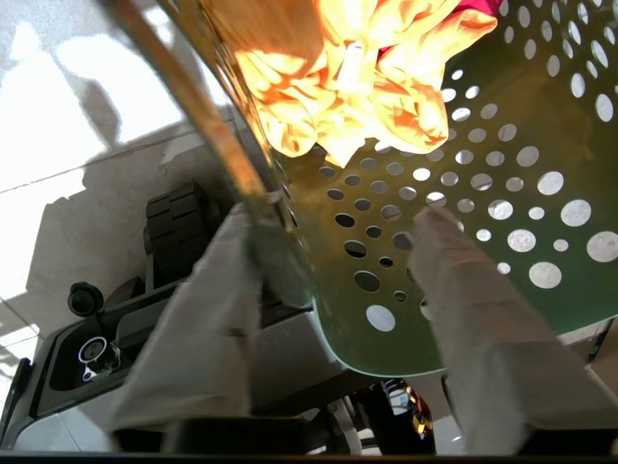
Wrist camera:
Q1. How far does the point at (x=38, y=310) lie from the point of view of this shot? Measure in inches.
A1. 21.5 in

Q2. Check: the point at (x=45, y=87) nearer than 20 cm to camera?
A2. nope

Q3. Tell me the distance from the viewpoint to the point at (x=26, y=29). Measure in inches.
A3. 14.4 in

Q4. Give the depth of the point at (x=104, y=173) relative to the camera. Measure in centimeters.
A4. 46.0 cm

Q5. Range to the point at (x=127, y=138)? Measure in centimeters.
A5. 44.7 cm

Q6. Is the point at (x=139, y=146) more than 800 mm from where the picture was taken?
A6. nope

